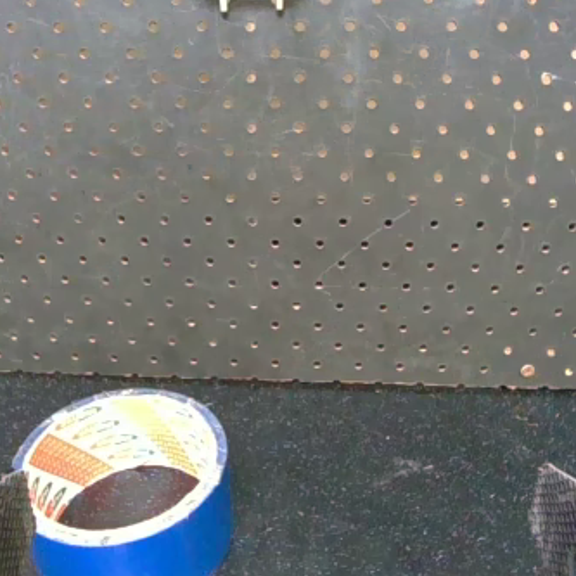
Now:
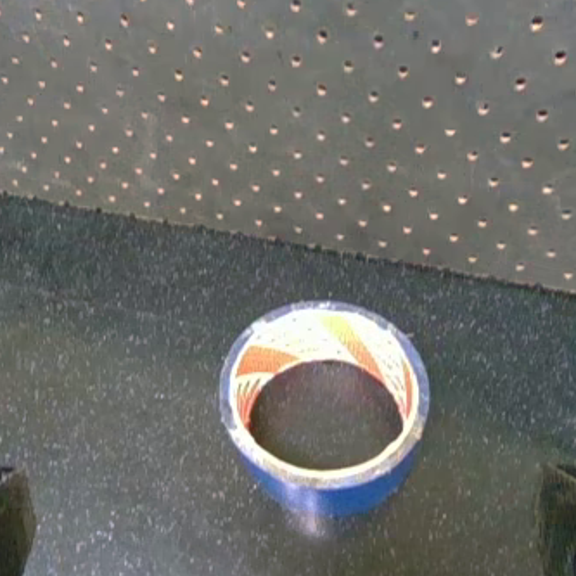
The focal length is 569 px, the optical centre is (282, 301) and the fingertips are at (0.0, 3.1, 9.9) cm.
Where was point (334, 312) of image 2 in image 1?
[137, 396]
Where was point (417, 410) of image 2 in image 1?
[215, 461]
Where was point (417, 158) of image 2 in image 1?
[209, 271]
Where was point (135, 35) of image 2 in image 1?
out of view
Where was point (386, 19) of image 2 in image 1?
[165, 157]
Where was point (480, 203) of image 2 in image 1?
[268, 307]
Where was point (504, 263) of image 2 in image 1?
[302, 364]
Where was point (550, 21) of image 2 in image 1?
[284, 150]
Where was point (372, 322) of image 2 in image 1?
[173, 400]
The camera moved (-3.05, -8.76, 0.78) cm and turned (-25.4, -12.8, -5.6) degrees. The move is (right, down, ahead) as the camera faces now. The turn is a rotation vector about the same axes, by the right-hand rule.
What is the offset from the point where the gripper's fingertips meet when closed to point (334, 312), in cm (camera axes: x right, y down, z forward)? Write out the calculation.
Same point in image 1: (137, 396)
Lens distortion: small
Without the rotation = (137, 396) rotated by (25.4, 12.8, 5.6) degrees = (271, 130)
Parallax in y = 130 − 312 = -182 px
Pixels from centre = 130 − 301 = -171 px
Depth = (focal length × move down − pixels from centre × move ahead) ÷ parallax = (569 × (-8.76) − (-171) × 0.78) ÷ (-182) = (-4984.44 − (-133.38)) ÷ (-182) = -4851.06 ÷ (-182) = 26.7 cm
Right of the camera = (x − centre x) × depth ÷ focal length = (334 − 282) × 26.7 ÷ 569 = 2.4 cm
Down from the camera = (y − centre y) × depth ÷ focal length = (312 − 301) × 26.7 ÷ 569 = 0.5 cm
From the fingertips = (right, down, depth) − fingertips = (2.4, 0.5, 26.7) − (0.0, 3.1, 9.9) = (2.4, -2.6, 16.8) cm
If I closed now, would that point be between the fingertips? no
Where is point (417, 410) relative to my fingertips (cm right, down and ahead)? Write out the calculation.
Same point in image 1: (215, 461)
Lens distortion: small
Without the rotation = (215, 461) rotated by (25.4, 12.8, 5.6) degrees = (342, 202)
Parallax in y = 202 − 410 = -208 px
Pixels from centre = 202 − 301 = -99 px
Depth = (focal length × move down − pixels from centre × move ahead) ÷ parallax = (569 × (-8.76) − (-99) × 0.78) ÷ (-208) = (-4984.44 − (-77.22)) ÷ (-208) = -4907.22 ÷ (-208) = 23.6 cm
Right of the camera = (x − centre x) × depth ÷ focal length = (417 − 282) × 23.6 ÷ 569 = 5.6 cm
Down from the camera = (y − centre y) × depth ÷ focal length = (410 − 301) × 23.6 ÷ 569 = 4.5 cm
From the fingertips = (right, down, depth) − fingertips = (5.6, 4.5, 23.6) − (0.0, 3.1, 9.9) = (5.6, 1.4, 13.7) cm
If I closed now, would that point be between the fingertips? no
